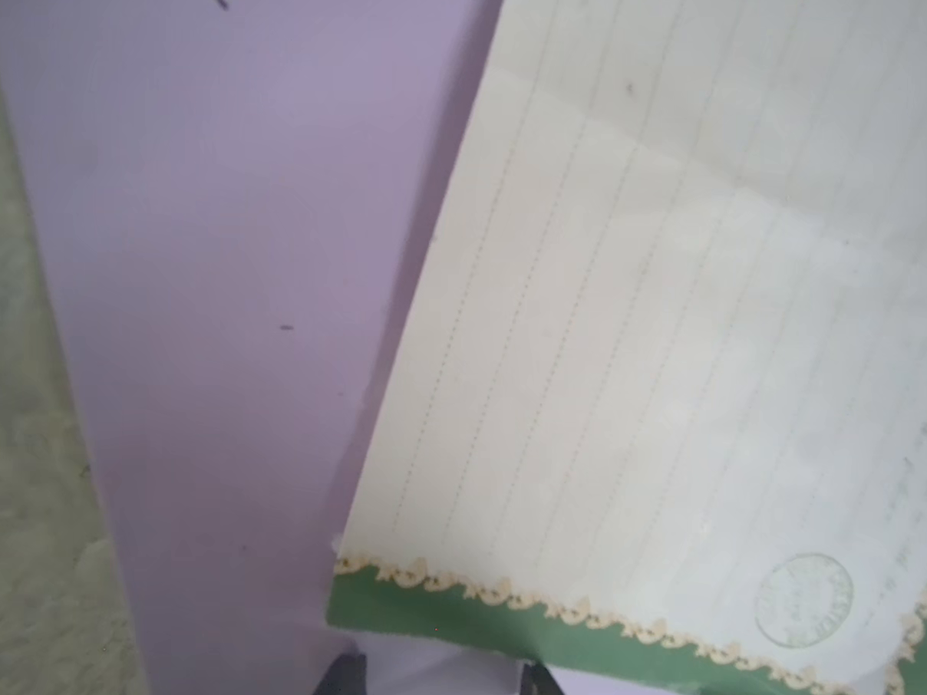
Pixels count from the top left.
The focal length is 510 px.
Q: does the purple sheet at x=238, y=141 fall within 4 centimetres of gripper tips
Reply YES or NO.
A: NO
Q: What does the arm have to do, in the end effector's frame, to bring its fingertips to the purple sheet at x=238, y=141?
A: left by 2.8 centimetres; up by 8.4 centimetres; forward by 2.0 centimetres
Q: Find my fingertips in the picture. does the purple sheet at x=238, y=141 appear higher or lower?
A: higher
